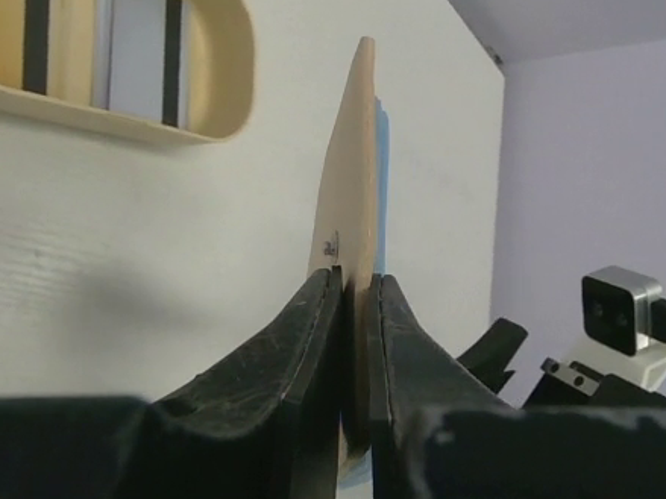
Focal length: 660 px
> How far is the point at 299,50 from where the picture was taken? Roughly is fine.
Looks like 51 cm.
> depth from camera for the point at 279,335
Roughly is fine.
It's about 10 cm away.
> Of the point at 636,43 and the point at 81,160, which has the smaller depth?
The point at 81,160 is nearer the lens.
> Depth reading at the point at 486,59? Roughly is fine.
About 86 cm from the camera.
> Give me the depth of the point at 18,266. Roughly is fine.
The camera is 33 cm from the point at 18,266.
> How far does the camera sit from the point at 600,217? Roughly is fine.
82 cm, roughly.
